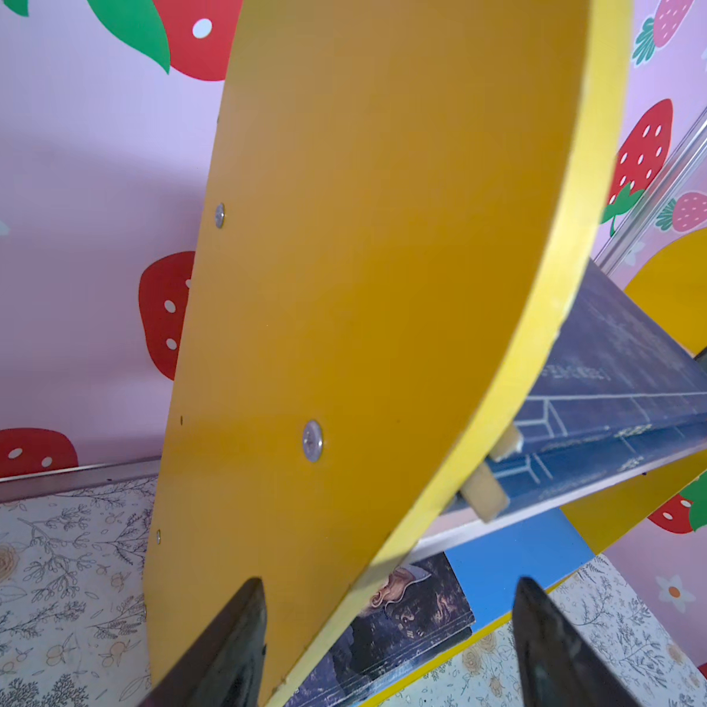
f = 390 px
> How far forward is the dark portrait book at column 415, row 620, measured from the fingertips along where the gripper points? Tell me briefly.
142 mm ahead.
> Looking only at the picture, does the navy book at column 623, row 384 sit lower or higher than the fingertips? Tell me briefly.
The navy book at column 623, row 384 is higher in the picture.
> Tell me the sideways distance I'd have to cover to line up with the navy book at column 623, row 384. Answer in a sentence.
That's 84 mm to the right.
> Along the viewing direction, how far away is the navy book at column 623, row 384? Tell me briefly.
Somewhere near 141 mm.
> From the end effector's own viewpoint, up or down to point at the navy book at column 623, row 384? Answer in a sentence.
Head up to aim at the navy book at column 623, row 384.
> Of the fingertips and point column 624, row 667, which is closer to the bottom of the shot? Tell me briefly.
Point column 624, row 667 is nearer the bottom of the shot than the fingertips.
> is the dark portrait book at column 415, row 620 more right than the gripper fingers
Yes
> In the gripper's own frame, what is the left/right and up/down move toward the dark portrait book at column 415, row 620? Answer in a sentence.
To center the dark portrait book at column 415, row 620 on the tool axis, the gripper moves 21 mm to the right and 226 mm down.
